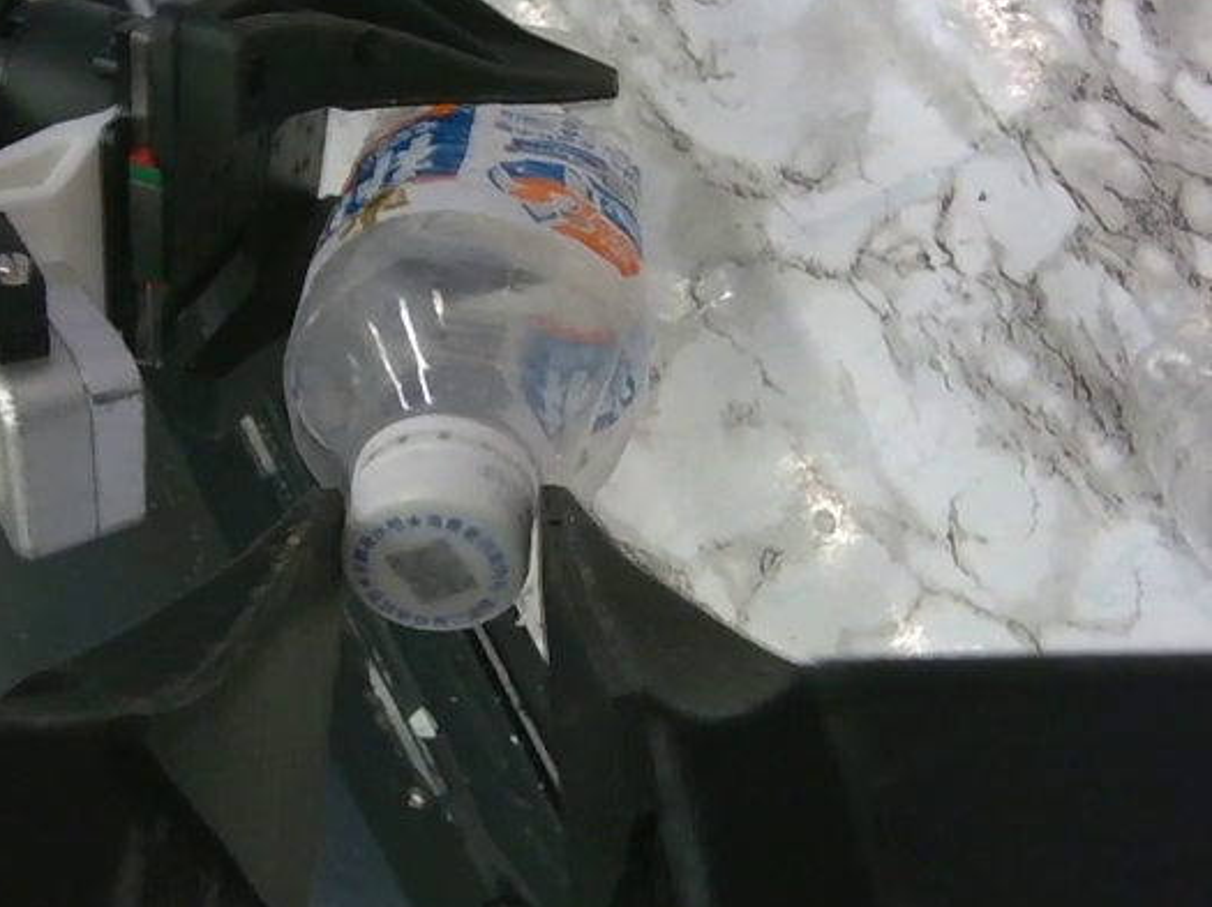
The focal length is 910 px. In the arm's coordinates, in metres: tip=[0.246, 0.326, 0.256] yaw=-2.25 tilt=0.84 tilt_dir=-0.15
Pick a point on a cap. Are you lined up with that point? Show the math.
Cap: at (439, 518)
Spot straight below the gripper: (442, 505)
Gap right in the image ≈ 0.008 m
Gap up in the image ≈ 0.003 m
Image right, in the arm's axes = (cos(yaw), sin(yaw)) = (cos(-2.25), sin(-2.25)) = (-0.628, -0.778)
Image up, in the arm's axes = (-sin(yaw), cos(yaw)) = (0.778, -0.628)
Move = gap right · image right + gap up · image up = 0.008 · (-0.628, -0.778) + 0.003 · (0.778, -0.628) = (-0.003, -0.008) m
Target = tip + move = (0.246, 0.326) + (-0.003, -0.008) = (0.243, 0.318) m
Distance to move = √((-0.003)² + (-0.008)²) = 0.009 m
Lined up (within 0.02 m)? 0.009 < 0.02, so yes
